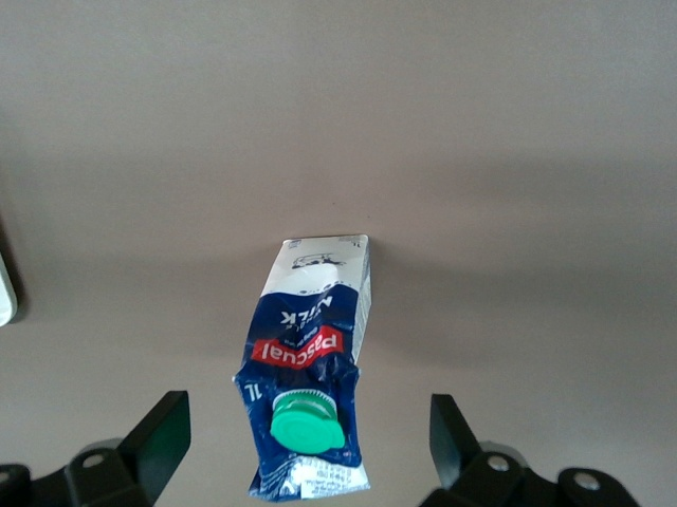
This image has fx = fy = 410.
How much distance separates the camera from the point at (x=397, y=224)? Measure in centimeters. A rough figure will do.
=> 35
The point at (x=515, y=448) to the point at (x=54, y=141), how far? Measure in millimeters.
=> 538
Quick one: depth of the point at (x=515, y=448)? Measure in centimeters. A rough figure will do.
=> 44
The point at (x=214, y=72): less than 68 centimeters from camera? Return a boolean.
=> True
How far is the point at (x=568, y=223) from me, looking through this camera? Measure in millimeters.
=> 339
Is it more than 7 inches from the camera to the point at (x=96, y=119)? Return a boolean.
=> True
